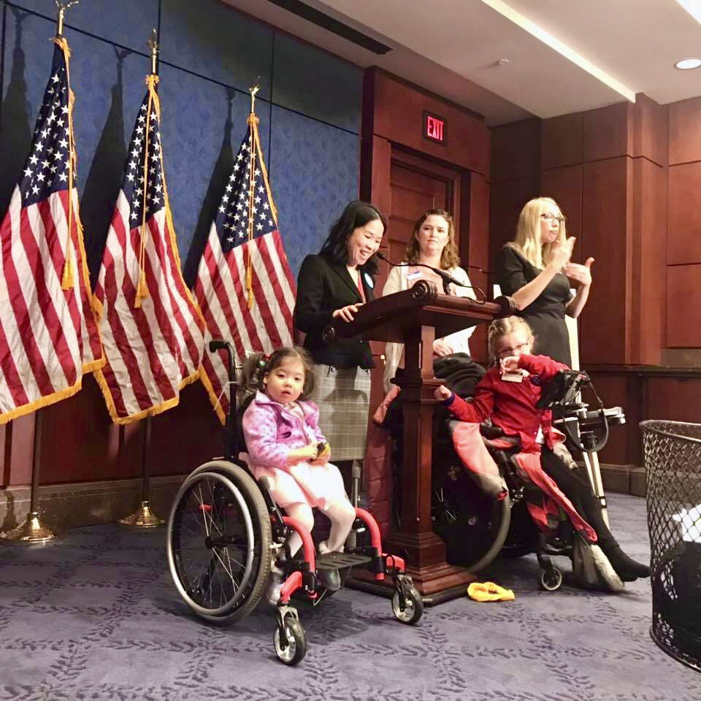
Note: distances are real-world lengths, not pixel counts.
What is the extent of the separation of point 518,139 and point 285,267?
2.82m

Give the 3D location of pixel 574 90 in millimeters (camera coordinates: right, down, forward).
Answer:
(1590, -1844, 5285)

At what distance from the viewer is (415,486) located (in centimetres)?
252

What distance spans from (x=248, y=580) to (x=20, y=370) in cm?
162

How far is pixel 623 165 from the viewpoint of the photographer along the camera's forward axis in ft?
17.6

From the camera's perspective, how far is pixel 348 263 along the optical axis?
281 centimetres

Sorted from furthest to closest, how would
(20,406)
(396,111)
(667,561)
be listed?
(396,111) > (20,406) > (667,561)

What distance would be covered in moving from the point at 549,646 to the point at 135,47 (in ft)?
11.1

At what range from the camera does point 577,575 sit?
2668mm

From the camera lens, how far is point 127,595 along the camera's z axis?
2.41 m

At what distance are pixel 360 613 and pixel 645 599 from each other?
100 centimetres

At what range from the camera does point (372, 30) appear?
4742 mm

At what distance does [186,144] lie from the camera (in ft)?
13.3

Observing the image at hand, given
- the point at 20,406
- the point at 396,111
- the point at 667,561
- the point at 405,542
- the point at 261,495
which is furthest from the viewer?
the point at 396,111

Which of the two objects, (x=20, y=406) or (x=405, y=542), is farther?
(x=20, y=406)

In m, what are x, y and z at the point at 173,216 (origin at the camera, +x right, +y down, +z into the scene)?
(-0.95, -0.72, 4.00)

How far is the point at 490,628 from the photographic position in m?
2.20

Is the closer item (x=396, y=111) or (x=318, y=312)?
(x=318, y=312)

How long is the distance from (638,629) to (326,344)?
1.37 metres

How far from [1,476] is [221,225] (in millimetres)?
1659

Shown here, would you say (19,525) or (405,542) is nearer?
(405,542)

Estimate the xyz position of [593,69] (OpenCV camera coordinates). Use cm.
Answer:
(164, -189, 502)

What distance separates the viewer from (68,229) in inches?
125
